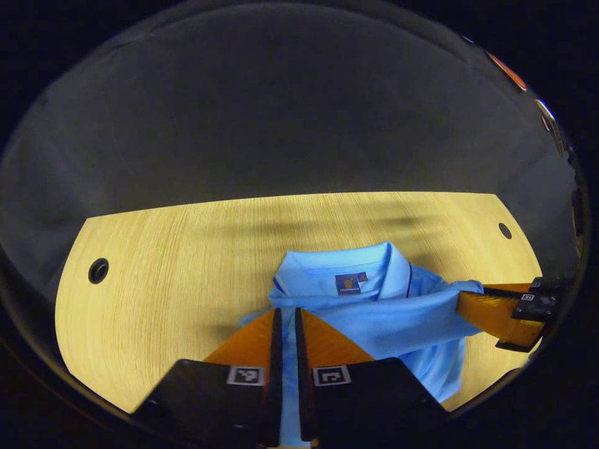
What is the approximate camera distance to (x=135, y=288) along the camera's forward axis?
0.672ft

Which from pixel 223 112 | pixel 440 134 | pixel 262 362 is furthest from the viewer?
pixel 440 134

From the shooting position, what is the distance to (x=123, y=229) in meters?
0.267

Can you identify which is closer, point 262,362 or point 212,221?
point 262,362

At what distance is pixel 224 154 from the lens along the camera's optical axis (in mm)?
238

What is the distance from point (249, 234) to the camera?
27.7 centimetres

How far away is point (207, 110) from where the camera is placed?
17.6cm

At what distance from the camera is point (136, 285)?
208 millimetres

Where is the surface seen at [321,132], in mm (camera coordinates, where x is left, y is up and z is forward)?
(-29, 134, 231)

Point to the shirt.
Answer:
(375, 299)

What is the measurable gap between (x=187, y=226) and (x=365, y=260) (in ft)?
0.878

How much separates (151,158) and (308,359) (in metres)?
0.309

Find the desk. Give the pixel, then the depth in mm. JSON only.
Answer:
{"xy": [169, 280], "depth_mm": 223}

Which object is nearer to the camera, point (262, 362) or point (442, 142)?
point (262, 362)

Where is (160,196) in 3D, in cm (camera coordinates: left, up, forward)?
(23.2, 5.6, 27.4)

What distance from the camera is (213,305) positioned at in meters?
0.210

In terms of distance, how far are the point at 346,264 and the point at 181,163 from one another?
271 millimetres

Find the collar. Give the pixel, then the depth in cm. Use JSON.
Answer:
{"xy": [350, 265], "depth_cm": 23.9}

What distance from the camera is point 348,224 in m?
0.295

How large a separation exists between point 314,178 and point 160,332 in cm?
33.8
